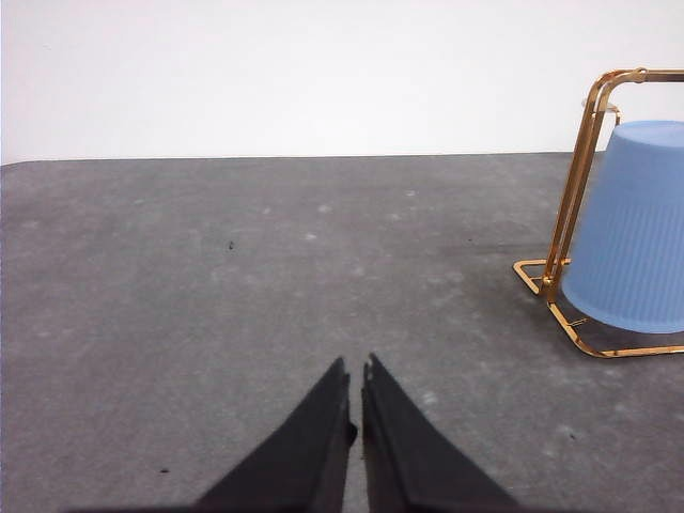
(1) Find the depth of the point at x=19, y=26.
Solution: roughly 61.3 cm
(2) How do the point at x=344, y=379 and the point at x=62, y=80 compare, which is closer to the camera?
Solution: the point at x=344, y=379
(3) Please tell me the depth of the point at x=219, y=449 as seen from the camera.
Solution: roughly 26.2 cm
